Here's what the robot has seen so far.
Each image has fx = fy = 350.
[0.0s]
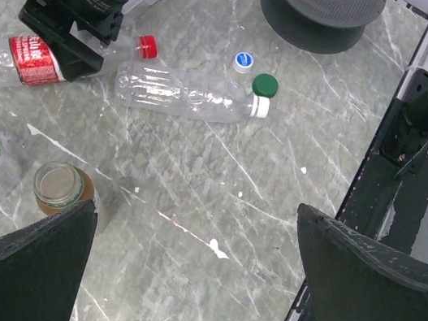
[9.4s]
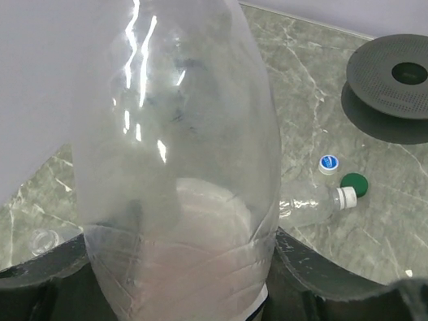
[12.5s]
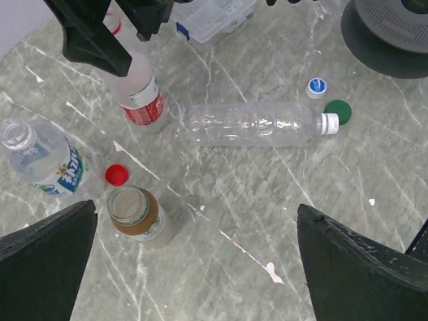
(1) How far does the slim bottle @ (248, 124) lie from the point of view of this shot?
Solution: around 53.0 cm
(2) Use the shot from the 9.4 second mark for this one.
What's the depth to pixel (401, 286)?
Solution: around 3.9 cm
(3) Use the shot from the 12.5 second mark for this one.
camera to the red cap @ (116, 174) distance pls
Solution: around 52.4 cm
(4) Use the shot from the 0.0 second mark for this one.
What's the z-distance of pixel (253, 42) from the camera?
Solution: around 59.3 cm
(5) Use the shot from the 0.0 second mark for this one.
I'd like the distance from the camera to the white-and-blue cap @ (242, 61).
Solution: around 56.0 cm
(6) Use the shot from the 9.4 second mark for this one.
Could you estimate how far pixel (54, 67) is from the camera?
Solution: around 62.5 cm
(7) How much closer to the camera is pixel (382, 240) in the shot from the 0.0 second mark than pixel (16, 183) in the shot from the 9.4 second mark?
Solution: 14.9 cm
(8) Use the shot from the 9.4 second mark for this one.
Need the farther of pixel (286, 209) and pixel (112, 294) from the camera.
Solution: pixel (286, 209)
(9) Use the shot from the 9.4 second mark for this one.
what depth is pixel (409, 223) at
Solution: around 51.0 cm
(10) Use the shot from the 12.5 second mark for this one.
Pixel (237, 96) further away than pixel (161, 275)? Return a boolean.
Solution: true
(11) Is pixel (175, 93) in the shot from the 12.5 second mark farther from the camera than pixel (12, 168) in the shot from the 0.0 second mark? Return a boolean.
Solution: true
